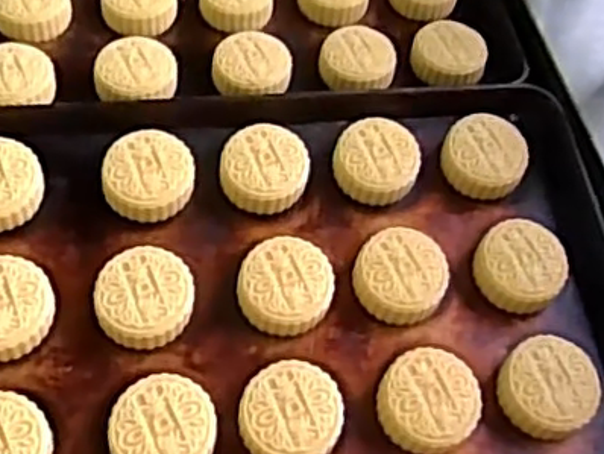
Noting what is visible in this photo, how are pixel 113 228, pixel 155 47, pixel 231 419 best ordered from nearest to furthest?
pixel 231 419 < pixel 113 228 < pixel 155 47

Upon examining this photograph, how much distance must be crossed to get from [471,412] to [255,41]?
1.166 ft

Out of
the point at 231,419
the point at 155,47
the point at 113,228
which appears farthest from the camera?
the point at 155,47

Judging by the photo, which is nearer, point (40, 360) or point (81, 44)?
point (40, 360)

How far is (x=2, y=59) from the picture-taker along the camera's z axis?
0.720m

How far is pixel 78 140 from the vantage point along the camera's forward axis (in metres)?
0.685

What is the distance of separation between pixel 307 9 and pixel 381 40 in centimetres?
8.7

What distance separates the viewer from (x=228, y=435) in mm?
603

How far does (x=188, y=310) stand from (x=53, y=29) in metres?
0.309

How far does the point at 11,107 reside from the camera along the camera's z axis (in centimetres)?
68.3

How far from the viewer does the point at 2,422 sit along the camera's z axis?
0.567 metres

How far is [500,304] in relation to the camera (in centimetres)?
66.1

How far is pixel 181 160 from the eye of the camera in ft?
2.192

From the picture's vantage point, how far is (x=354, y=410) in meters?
0.631

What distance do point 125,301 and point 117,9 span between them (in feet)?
0.984

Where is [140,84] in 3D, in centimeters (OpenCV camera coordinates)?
(-13.2, -11.7, 73.0)

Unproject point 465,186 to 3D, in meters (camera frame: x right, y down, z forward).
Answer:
(0.128, -0.033, 0.700)

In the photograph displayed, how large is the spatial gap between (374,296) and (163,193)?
0.555 ft

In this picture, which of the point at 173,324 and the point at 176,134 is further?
the point at 176,134

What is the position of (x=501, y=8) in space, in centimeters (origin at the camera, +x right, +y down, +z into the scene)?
(19.0, -20.8, 83.7)

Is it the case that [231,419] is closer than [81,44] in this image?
Yes

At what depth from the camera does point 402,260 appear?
0.648 metres

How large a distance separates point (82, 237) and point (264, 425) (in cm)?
20.0
